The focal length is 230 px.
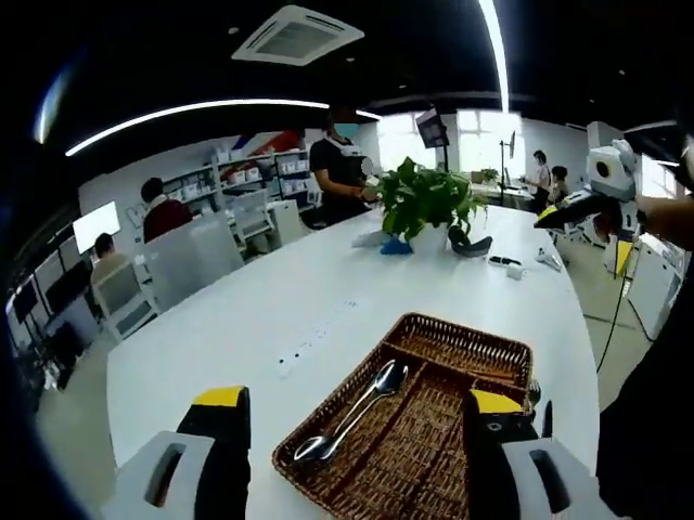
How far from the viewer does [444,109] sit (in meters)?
3.940

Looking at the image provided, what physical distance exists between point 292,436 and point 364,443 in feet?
0.319

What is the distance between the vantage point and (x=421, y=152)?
4659 mm

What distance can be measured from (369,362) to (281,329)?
251 mm

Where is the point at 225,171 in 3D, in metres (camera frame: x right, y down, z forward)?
(-2.903, -2.360, 3.870)

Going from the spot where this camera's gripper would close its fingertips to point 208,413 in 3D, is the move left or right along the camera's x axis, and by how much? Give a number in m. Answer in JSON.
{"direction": "left", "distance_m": 0.061}

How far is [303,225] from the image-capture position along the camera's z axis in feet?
9.805

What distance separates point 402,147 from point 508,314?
5.587 metres

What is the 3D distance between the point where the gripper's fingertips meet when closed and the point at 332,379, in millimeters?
275

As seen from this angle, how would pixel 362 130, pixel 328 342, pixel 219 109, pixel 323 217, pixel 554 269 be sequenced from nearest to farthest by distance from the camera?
pixel 328 342, pixel 554 269, pixel 323 217, pixel 219 109, pixel 362 130

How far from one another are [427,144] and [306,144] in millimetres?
4387

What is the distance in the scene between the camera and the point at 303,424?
24.9cm

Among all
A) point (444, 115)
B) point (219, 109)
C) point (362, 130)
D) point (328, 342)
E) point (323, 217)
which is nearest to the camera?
point (328, 342)

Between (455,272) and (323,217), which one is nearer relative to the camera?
(455,272)

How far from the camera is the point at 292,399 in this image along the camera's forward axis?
0.335 m

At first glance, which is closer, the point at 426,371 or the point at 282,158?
the point at 426,371

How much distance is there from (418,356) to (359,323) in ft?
0.620

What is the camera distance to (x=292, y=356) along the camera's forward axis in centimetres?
42.4

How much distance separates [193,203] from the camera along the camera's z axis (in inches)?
145.39

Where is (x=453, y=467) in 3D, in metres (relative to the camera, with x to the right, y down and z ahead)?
(0.119, 0.236, 0.201)

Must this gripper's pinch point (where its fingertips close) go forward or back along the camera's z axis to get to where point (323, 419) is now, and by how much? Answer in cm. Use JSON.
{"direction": "forward", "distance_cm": 15.1}

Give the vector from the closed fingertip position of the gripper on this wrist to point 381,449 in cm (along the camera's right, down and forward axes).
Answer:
(3.0, 17.2, 12.0)

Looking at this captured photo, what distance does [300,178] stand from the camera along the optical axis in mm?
5087

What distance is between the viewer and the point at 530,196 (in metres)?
2.330

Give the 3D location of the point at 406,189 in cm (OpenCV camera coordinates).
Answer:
(13.5, -27.4, 63.0)

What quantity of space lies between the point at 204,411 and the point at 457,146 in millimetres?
5755

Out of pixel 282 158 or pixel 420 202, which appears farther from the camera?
pixel 282 158
